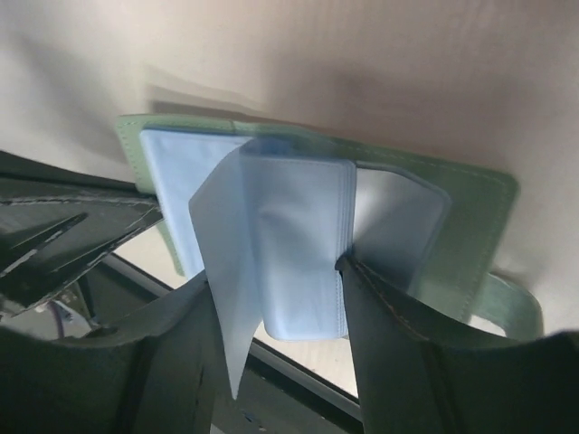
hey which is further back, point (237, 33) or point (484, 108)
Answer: point (237, 33)
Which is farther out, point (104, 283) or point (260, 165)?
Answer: point (104, 283)
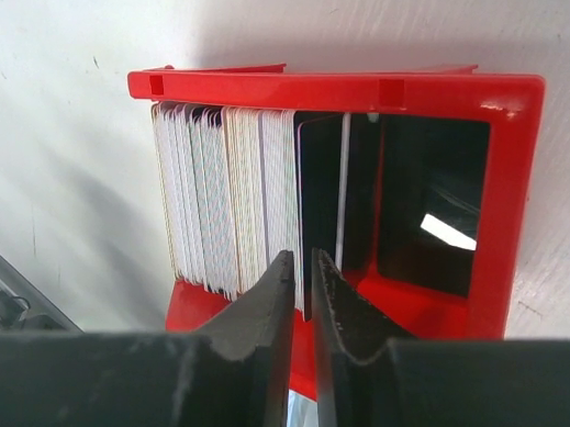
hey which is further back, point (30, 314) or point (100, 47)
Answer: point (30, 314)
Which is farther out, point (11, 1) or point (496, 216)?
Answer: point (11, 1)
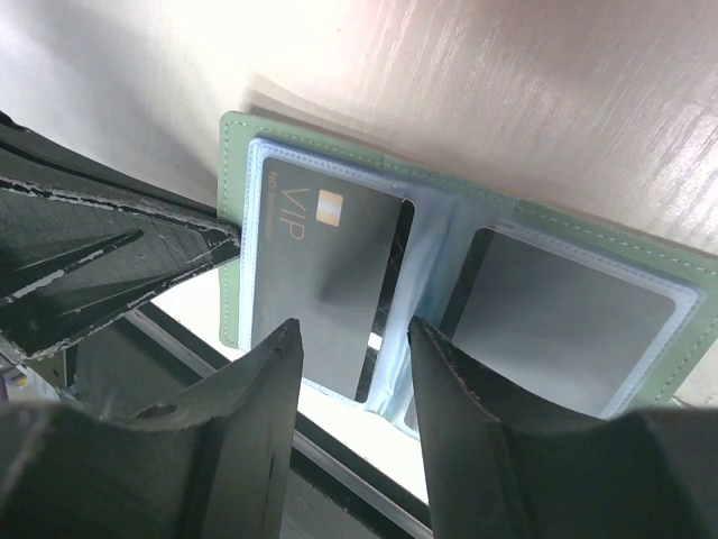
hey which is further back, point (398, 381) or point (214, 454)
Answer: point (398, 381)
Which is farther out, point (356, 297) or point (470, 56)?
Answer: point (356, 297)
